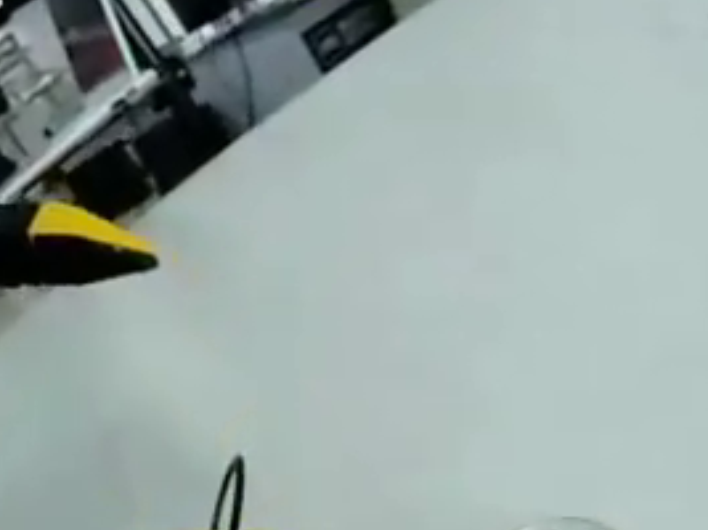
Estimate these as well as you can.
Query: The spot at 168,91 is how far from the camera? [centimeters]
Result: Close to 73.0 centimeters.
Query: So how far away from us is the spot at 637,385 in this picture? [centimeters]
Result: 16.4 centimeters, roughly.
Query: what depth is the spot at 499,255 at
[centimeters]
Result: Estimated at 25.0 centimeters.
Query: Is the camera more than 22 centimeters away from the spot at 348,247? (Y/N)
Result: Y.
